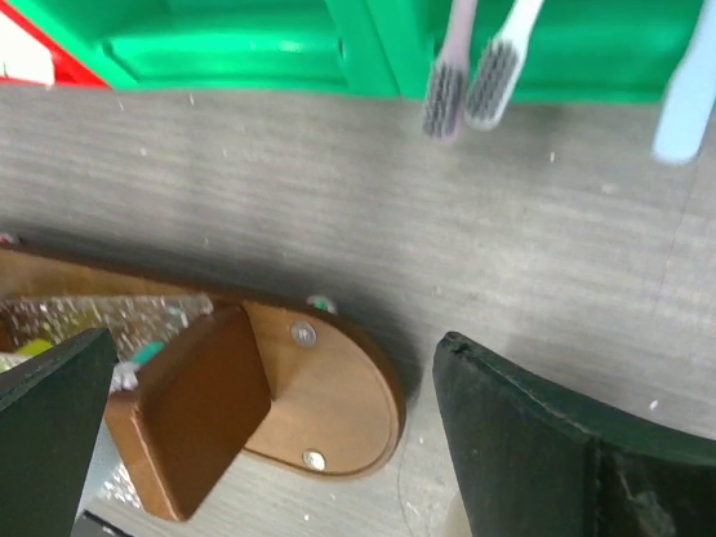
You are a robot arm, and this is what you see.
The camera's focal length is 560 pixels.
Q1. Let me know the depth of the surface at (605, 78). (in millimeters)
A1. 161 mm

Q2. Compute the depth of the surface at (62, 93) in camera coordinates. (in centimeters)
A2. 27 cm

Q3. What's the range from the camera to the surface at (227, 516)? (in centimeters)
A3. 38 cm

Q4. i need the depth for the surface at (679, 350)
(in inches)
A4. 9 in

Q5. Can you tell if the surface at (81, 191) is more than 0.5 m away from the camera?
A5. no

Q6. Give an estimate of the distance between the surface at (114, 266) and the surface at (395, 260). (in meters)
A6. 0.15 m

